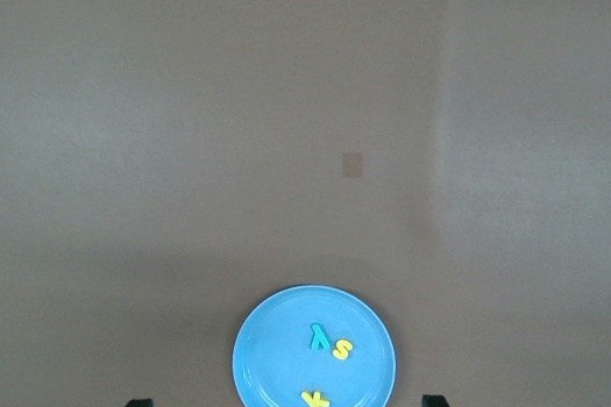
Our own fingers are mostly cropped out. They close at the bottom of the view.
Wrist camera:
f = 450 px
From the tips of the fingers, how far forward along the approach axis is the blue plate at (x=281, y=363), in millimetres?
Answer: 389mm
How far is the blue plate at (x=281, y=363) displaced sideways from the gripper fingers, in millimetres?
Answer: 38mm to the left
